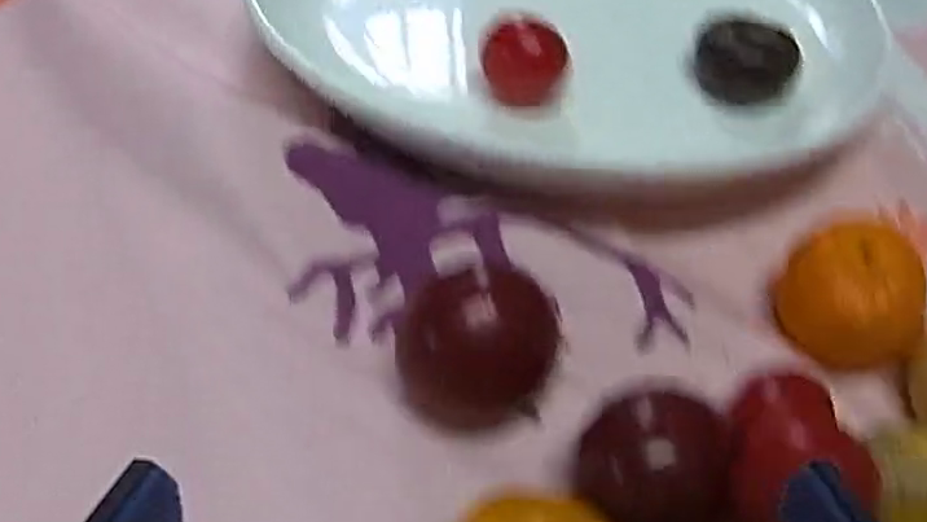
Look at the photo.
Operator: Suppose the image were accidentally flipped top-to-bottom. On which side of centre would the dark fruit at pixel (654, 453) then be, right or left?
Robot: right
Operator: Were the two exactly the same model, which would appear tinier in this gripper's view, the dark fruit at pixel (654, 453) or the small red fruit at pixel (524, 56)?
Robot: the small red fruit
